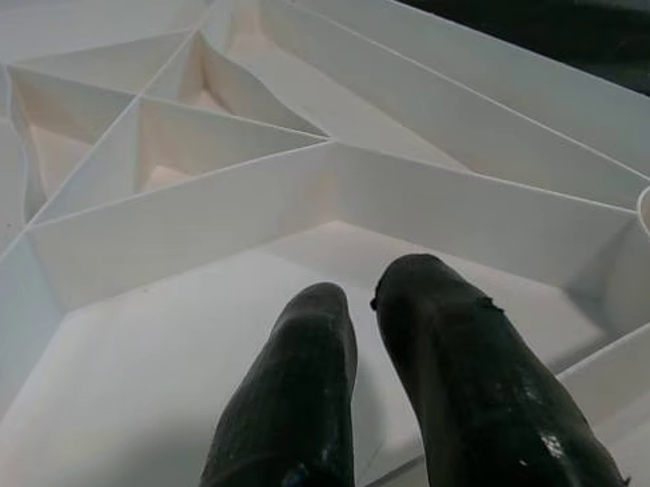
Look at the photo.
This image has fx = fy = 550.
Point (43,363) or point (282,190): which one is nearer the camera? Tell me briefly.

Point (43,363), by the look of it.

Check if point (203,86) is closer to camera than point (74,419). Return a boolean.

False

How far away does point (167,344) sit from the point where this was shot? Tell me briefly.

0.158 meters from the camera.

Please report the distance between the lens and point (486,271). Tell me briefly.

0.175 meters.

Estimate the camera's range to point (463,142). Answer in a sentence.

The depth is 0.226 meters.

